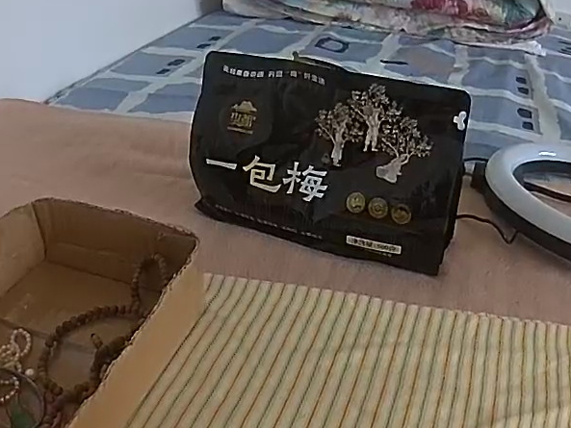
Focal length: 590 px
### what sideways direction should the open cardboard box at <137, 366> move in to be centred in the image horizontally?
right

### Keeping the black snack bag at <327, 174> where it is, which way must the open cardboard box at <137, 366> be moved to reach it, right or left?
right

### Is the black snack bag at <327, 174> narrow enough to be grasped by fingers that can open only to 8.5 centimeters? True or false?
false

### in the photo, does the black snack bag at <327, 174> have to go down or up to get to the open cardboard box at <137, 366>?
down

